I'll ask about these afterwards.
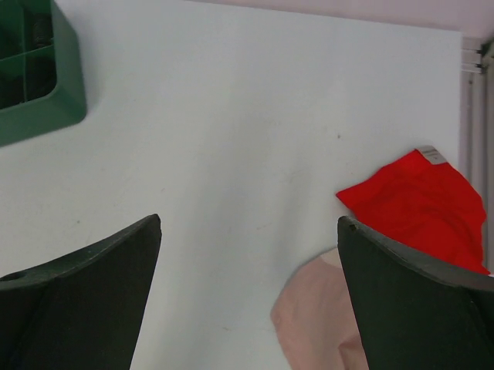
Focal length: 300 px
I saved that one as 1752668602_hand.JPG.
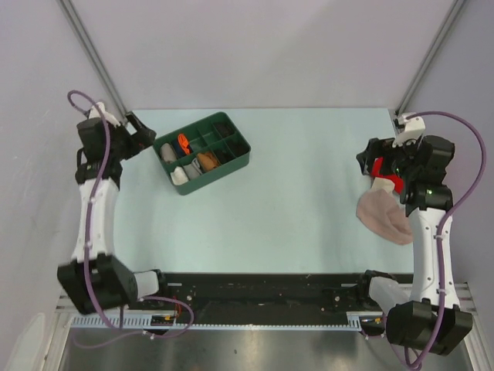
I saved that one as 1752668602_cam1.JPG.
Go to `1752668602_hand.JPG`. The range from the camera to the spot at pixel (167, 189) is 18.0 in.
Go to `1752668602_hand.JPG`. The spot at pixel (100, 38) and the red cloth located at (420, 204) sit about 24.3 in from each other.
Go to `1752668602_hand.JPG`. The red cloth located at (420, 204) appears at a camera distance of 14.6 in.
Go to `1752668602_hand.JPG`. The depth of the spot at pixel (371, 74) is 19.6 in.
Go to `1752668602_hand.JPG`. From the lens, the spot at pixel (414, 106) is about 18.5 in away.
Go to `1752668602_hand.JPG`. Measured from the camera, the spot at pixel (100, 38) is 22.6 in away.
